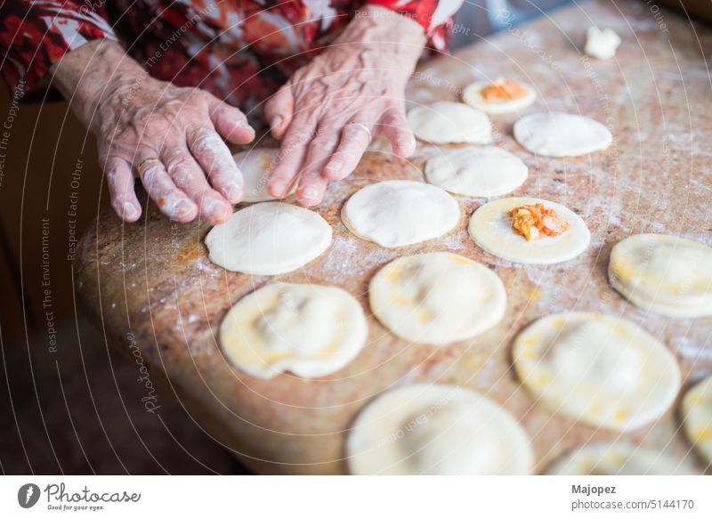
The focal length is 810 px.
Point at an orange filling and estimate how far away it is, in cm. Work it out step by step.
Position in the image: (537, 222)
Opposite edges: (509, 215), (568, 226)
Size in the image = √((568 − 509)² + (226 − 215)²) = 60 px
Physical size ≈ 4.2 cm
Depth = focal length × physical size ÷ size in the image = 810 × 4.2 ÷ 60 = 56.7 cm
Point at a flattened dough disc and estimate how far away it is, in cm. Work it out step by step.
Position in the image: (437, 433)
Opposite edges: (351, 430), (528, 439)
Size in the image = √((528 − 351)² + (439 − 430)²) = 177 px
Physical size ≈ 10.4 cm
Depth = focal length × physical size ÷ size in the image = 810 × 10.4 ÷ 177 = 47.6 cm
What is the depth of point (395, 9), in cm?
72.6
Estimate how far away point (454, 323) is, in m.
0.52
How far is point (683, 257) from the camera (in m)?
0.55
